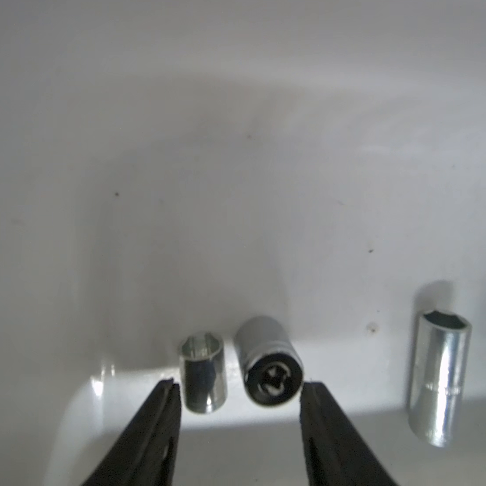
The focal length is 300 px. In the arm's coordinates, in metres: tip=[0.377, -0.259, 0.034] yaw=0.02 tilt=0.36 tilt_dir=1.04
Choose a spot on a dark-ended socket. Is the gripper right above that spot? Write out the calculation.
Dark-ended socket: pixel (272, 372)
Going straight down, the gripper lands at: (235, 382)
Error right in the image ≈ 0.010 m
Error up in the image ≈ 0.009 m
Image right, in the arm's axes = (cos(yaw), sin(yaw)) = (cos(0.02), sin(0.02)) = (1.000, 0.020)
Image up, in the arm's axes = (-sin(yaw), cos(yaw)) = (-0.020, 1.000)
Move = error right * image right + error up * image up = 0.010 * (1.000, 0.020) + 0.009 * (-0.020, 1.000) = (0.010, 0.009) m
Goal = tip + move = (0.377, -0.259) + (0.010, 0.009) = (0.387, -0.250) m
Length of the move = sqrt(0.010^2 + 0.009^2) = 0.013 m
Lined up (within 0.02 m)? 0.013 < 0.02, so yes
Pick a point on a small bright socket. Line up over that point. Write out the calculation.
Small bright socket: pixel (205, 372)
Going straight down, the gripper lands at: (235, 382)
Error right in the image ≈ -0.011 m
Error up in the image ≈ 0.007 m
Image right, in the arm's axes = (cos(yaw), sin(yaw)) = (cos(0.02), sin(0.02)) = (1.000, 0.020)
Image up, in the arm's axes = (-sin(yaw), cos(yaw)) = (-0.020, 1.000)
Move = error right * image right + error up * image up = -0.011 * (1.000, 0.020) + 0.007 * (-0.020, 1.000) = (-0.011, 0.007) m
Goal = tip + move = (0.377, -0.259) + (-0.011, 0.007) = (0.366, -0.252) m
Length of the move = sqrt((-0.011)^2 + 0.007^2) = 0.013 m
Already lined up (within 0.02 m)? 0.013 < 0.02, so yes
